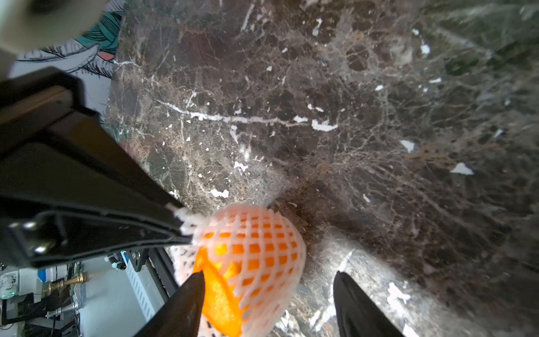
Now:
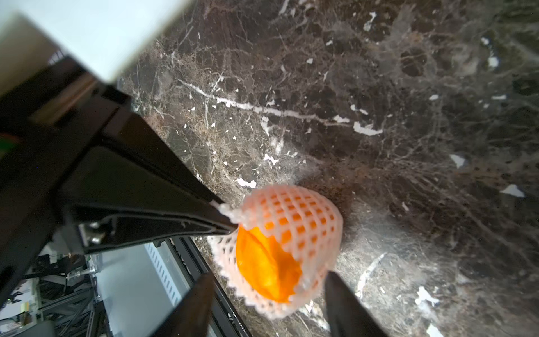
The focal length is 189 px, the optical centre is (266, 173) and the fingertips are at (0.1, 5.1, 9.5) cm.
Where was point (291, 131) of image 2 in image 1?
[257, 136]
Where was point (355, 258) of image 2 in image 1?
[325, 259]
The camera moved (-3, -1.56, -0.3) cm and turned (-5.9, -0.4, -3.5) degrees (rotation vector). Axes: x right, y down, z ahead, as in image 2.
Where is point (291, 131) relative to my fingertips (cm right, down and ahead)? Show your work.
Match in image 1: (257, 136)
Lens distortion: small
Corrected for the turn = (257, 136) rotated by (5.9, 0.4, 3.5) degrees = (261, 115)
Disparity in x = 261 - 291 = -30 px
Pixels from centre = 261 - 266 = -5 px
Depth = (focal length · move right - pixels from centre · move ahead) / disparity = (189 · (-3) - (-5) · (-0.3)) / (-30) = (-567 - 1.5) / (-30) = -568.5 / (-30) = 18.9 cm
Right of the camera ≈ 2.4 cm
Down from the camera ≈ -3.9 cm
Offset = (right, down, depth) - fingertips = (2.4, -3.9, 18.9) - (0.1, 5.1, 9.5) = (2.3, -9.0, 9.4) cm
Between the fingers? no
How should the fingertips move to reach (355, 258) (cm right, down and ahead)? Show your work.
Match in image 1: (325, 259)
Lens distortion: small
Corrected for the turn = (325, 259) rotated by (5.9, 0.4, 3.5) degrees = (319, 240)
Disparity in x = 319 - 355 = -36 px
Pixels from centre = 319 - 266 = 53 px
Depth = (focal length · move right - pixels from centre · move ahead) / disparity = (189 · (-3) - 53 · (-0.3)) / (-36) = (-567 - (-15.9)) / (-36) = -551.1 / (-36) = 15.3 cm
Right of the camera ≈ 7.2 cm
Down from the camera ≈ 6.4 cm
Offset = (right, down, depth) - fingertips = (7.2, 6.4, 15.3) - (0.1, 5.1, 9.5) = (7.1, 1.3, 5.8) cm
Between the fingers? no
